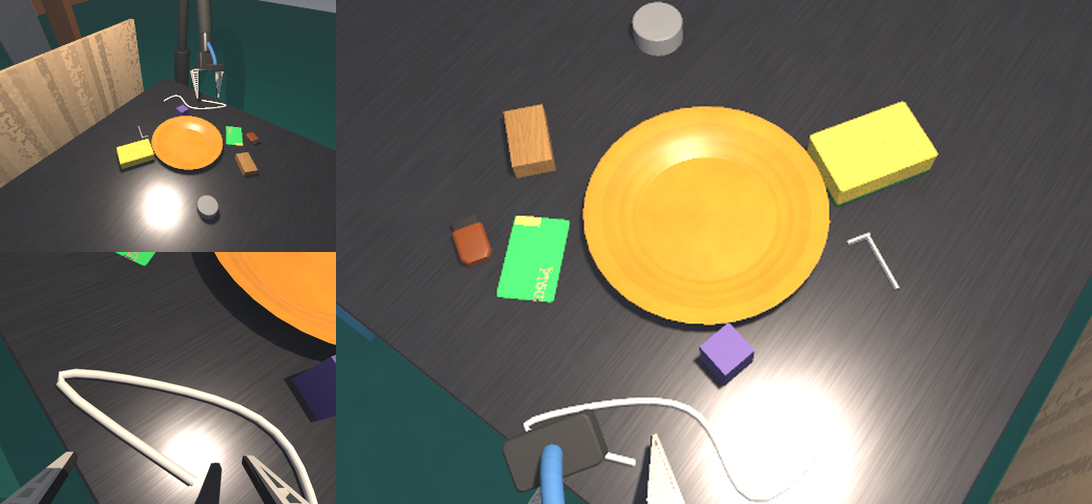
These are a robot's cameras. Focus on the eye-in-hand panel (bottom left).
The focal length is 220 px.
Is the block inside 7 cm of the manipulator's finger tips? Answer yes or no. No
